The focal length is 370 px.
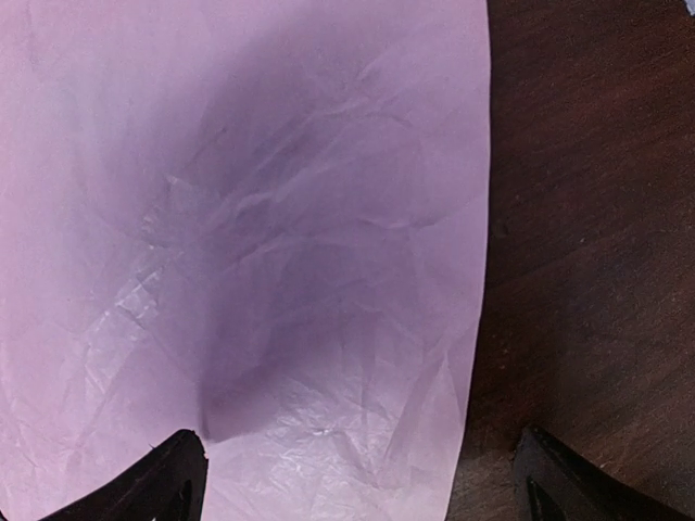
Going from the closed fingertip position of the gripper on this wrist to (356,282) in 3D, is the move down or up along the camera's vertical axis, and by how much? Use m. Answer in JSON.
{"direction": "up", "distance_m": 0.049}

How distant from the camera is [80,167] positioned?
0.094 metres

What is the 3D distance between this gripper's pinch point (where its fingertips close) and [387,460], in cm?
1.2

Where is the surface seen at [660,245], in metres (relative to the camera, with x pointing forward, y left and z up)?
(0.080, -0.088, 0.004)

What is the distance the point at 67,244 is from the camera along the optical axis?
0.099m

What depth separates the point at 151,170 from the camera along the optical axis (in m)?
0.091

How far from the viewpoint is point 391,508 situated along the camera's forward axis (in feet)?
0.333

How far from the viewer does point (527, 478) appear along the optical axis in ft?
0.268

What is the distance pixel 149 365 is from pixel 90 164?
67 mm

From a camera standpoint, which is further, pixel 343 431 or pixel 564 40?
pixel 343 431

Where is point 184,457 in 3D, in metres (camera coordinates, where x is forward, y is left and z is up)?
(0.082, 0.045, -0.053)

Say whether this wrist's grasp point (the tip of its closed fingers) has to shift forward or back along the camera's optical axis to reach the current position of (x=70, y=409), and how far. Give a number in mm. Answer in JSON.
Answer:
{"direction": "forward", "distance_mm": 20}

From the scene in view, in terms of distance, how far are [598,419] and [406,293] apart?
7.7 cm

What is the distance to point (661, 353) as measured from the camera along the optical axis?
0.085 metres

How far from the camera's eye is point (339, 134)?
8.5 cm

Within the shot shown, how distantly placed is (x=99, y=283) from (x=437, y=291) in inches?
4.05

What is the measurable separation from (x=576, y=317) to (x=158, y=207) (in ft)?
0.390

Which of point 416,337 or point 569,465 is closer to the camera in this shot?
point 569,465

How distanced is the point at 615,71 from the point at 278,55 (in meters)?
0.091

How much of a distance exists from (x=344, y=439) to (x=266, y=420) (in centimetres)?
2.4

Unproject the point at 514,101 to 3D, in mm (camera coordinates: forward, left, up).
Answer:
(79, -40, 39)

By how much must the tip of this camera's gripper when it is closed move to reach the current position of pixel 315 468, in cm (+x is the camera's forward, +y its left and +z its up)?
(0.9, 1.3, -1.1)

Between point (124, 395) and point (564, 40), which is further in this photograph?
point (124, 395)

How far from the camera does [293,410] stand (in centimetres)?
9.9

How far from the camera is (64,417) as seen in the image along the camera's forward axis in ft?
0.374
